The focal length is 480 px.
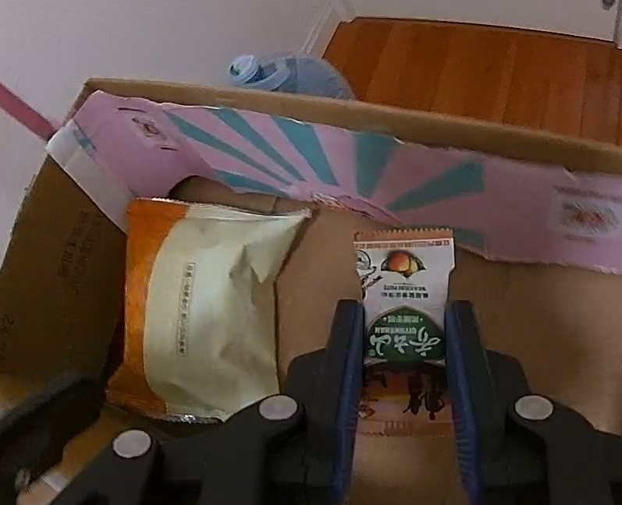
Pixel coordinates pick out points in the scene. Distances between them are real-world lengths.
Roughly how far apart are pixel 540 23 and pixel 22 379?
127.8 cm

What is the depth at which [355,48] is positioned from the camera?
1.267 meters

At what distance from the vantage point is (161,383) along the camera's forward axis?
0.711 ft

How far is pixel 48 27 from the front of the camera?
62.8 cm

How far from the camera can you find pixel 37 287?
233 mm

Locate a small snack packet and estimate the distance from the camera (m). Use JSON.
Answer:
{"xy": [400, 288], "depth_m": 0.126}

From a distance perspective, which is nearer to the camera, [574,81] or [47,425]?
[47,425]

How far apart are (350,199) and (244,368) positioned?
9.4cm

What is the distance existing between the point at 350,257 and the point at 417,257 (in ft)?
0.384

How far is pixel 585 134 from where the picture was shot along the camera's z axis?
936 mm

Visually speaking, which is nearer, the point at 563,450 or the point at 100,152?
the point at 563,450

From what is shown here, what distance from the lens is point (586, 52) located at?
0.985m

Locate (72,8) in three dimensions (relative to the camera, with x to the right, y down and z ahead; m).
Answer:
(-0.416, -0.379, 0.649)

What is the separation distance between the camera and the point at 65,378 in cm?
12.0

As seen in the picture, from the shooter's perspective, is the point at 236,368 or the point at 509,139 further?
the point at 236,368

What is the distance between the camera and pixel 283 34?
1.150 metres

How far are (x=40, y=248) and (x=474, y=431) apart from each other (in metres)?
0.238

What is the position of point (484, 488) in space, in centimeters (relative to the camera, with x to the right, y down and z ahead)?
(2.4, 3.7, 6.3)
